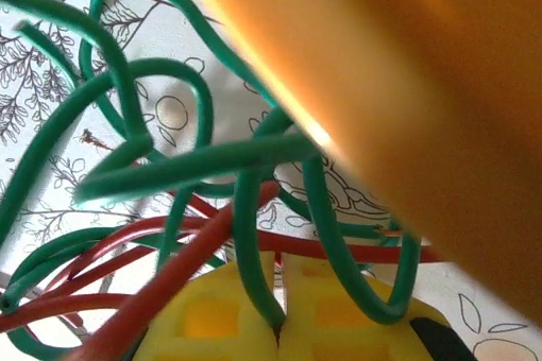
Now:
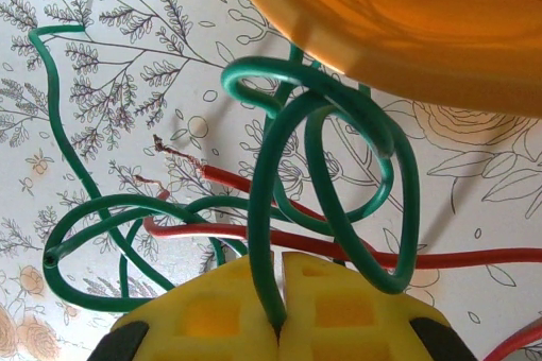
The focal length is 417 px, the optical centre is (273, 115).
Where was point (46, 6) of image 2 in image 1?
out of view
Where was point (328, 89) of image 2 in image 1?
moved
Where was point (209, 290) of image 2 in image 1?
on the gripper
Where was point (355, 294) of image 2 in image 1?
on the gripper
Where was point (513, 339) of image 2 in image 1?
out of view
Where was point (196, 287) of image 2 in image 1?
on the gripper
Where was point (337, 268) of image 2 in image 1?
on the gripper
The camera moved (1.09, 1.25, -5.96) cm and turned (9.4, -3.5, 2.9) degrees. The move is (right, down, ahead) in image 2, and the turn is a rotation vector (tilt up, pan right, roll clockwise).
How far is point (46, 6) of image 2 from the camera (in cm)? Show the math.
Match in image 1: out of view, so can't triangulate
Depth ≈ 17.8 cm
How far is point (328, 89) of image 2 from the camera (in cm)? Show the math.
Match in image 1: it moved, so can't triangulate
Depth ≈ 6.3 cm
